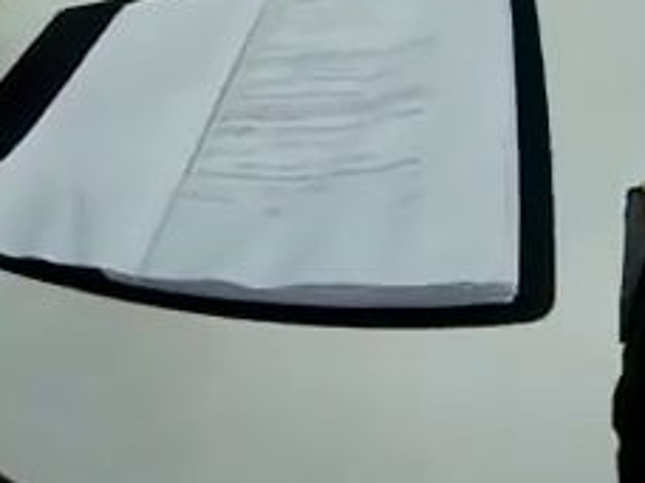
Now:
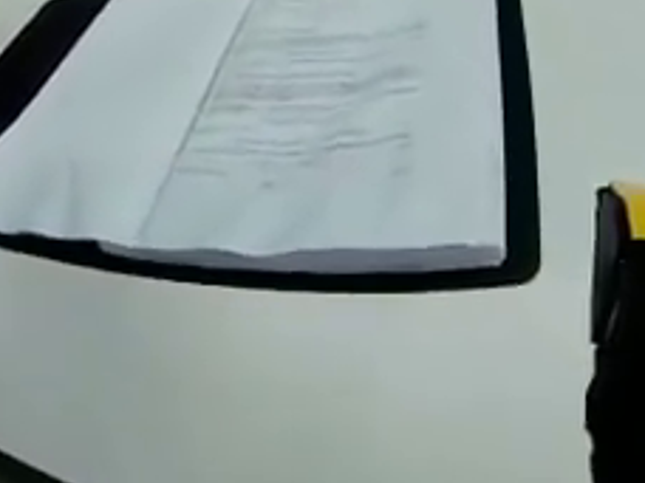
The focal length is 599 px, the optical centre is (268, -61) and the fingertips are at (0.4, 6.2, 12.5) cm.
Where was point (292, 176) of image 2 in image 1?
[299, 203]
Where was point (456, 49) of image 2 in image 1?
[469, 66]
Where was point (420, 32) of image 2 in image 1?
[431, 47]
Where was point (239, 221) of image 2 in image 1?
[244, 251]
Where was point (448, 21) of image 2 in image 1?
[460, 35]
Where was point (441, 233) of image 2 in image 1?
[451, 267]
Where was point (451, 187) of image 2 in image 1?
[461, 217]
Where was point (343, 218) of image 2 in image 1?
[351, 250]
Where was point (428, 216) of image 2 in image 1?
[438, 247]
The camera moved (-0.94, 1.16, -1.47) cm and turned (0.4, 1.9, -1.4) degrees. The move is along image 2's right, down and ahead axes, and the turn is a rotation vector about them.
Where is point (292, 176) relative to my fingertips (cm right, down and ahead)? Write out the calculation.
In image 1: (299, 203)
Lens distortion: too large to triangulate
Estimated depth ≈ 29.0 cm
Right of the camera ≈ 1.2 cm
Down from the camera ≈ 12.2 cm
From the fingertips = (right, down, depth) - fingertips = (1.2, 12.2, 29.0) - (0.4, 6.2, 12.5) = (0.8, 6.0, 16.5) cm
Would closing now pinch that exact spot? no
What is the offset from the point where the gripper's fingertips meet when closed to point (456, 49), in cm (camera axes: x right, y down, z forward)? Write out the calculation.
In image 1: (469, 66)
Lens distortion: too large to triangulate
Estimated depth ≈ 33.0 cm
Right of the camera ≈ 10.8 cm
Down from the camera ≈ 6.4 cm
From the fingertips = (right, down, depth) - fingertips = (10.8, 6.4, 33.0) - (0.4, 6.2, 12.5) = (10.4, 0.2, 20.5) cm
Would closing now pinch that exact spot? no
